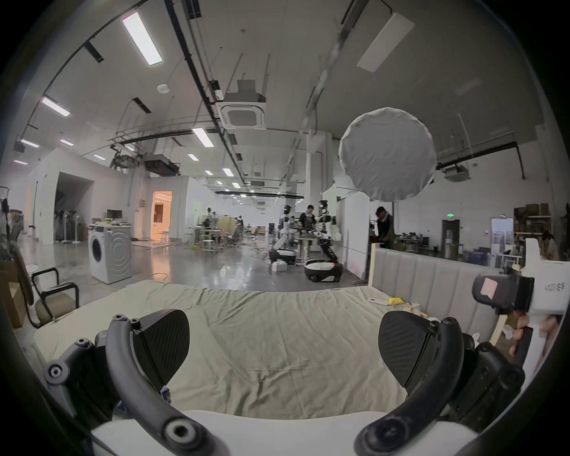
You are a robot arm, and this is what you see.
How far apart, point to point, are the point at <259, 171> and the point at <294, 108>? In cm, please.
383.0 cm
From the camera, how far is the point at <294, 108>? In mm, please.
5001 mm
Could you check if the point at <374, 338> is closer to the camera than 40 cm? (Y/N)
N
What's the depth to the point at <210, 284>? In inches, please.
98.1 in
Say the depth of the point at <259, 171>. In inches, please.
322.2 in
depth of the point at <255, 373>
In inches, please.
16.4 in
